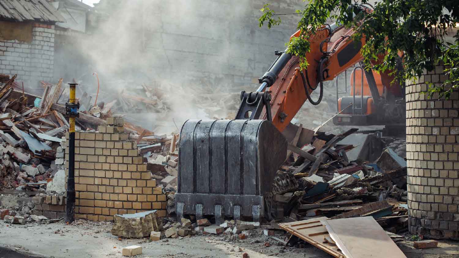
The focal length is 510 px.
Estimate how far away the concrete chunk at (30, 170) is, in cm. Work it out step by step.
Edge pixels: (21, 167), (39, 173)
Actual size ≈ 38.6 cm
Size in pixels = √((39 - 21)² + (173 - 167)²) = 19 px
Depth = focal length · actual size / size in pixels = 510 · 38.6 / 19 = 1036.1 cm
